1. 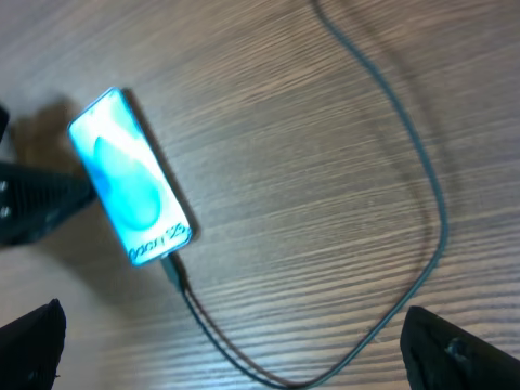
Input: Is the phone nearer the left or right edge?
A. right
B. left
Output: B
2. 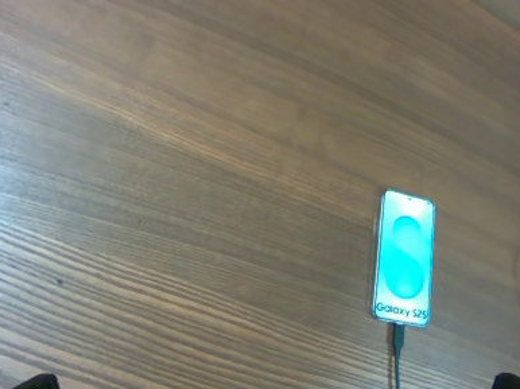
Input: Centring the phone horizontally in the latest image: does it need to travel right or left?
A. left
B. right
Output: A
